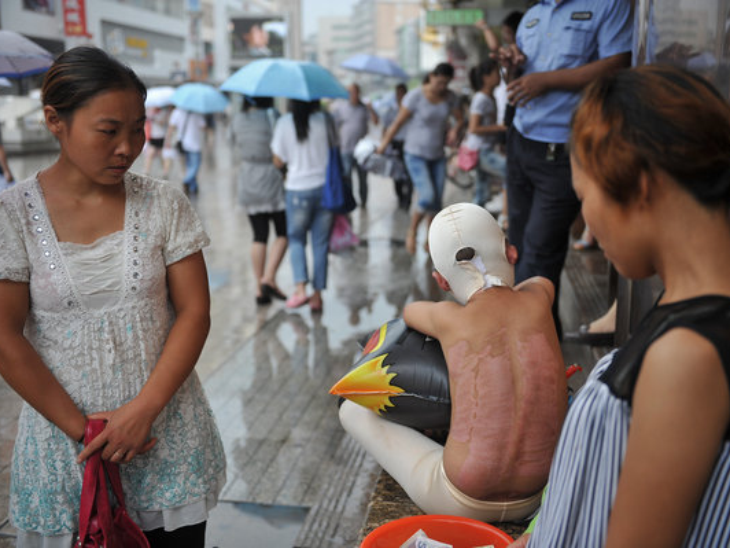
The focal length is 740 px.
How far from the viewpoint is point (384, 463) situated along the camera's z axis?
2427mm

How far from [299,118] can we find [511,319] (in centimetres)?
456

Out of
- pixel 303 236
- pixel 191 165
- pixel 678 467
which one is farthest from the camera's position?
pixel 191 165

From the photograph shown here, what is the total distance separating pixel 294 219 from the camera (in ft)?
21.4

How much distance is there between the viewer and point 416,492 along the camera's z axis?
2.25 metres

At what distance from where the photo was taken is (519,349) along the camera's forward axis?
207 cm

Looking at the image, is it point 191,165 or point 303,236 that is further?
point 191,165

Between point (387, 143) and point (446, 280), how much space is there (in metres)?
6.87

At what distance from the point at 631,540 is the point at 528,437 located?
874 millimetres

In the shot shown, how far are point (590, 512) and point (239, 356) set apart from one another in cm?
451

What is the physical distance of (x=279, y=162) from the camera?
6.47m

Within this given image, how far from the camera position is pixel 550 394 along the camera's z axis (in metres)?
2.07

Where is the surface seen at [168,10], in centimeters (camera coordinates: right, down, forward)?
(-1381, -1848, 5197)

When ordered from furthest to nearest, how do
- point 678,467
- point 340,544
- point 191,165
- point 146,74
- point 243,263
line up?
1. point 146,74
2. point 191,165
3. point 243,263
4. point 340,544
5. point 678,467

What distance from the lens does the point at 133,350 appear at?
79.8 inches

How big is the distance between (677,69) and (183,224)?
138cm

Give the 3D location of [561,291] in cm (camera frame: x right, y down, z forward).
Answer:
(153, 14, 573)

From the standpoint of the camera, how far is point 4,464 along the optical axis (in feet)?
12.5

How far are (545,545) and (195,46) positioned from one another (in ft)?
146

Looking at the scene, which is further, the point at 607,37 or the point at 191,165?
the point at 191,165

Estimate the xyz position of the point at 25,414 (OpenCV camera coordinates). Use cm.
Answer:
(-92, 38, 202)

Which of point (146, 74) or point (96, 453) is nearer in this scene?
point (96, 453)

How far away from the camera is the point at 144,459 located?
81.1 inches
